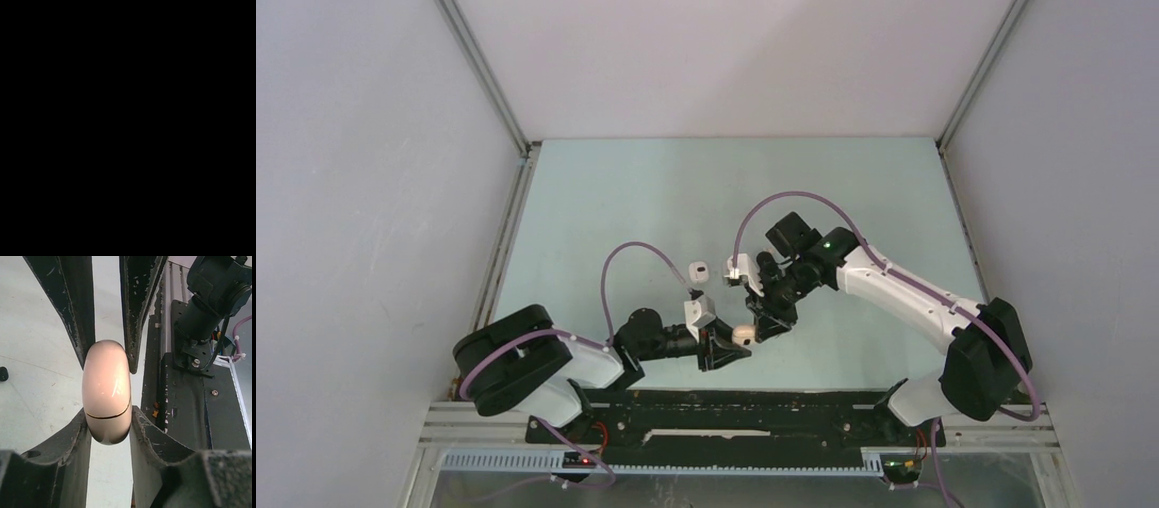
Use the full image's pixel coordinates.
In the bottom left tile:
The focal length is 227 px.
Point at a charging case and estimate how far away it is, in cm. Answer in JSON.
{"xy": [106, 391], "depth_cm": 9.9}
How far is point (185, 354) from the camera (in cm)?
36.1
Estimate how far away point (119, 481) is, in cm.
23.0
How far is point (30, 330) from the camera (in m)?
0.326
